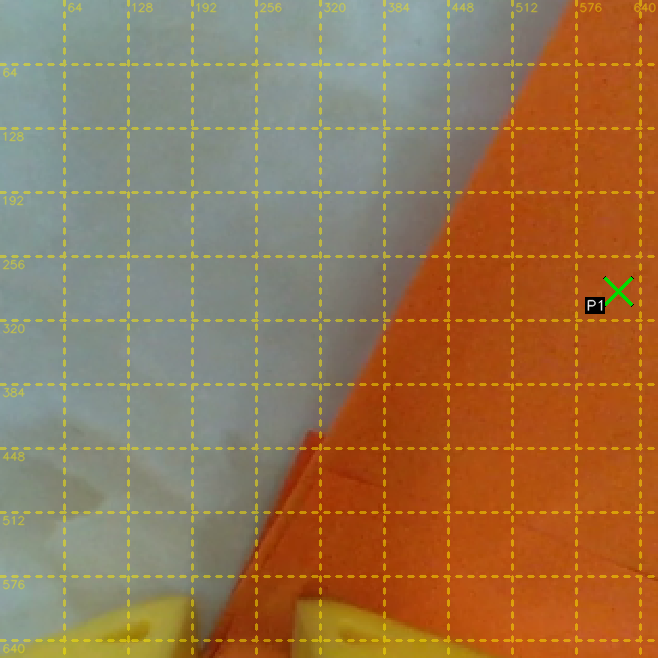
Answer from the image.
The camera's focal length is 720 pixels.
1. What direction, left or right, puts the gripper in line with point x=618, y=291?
Right.
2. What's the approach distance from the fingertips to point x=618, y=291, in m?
0.007 metres.
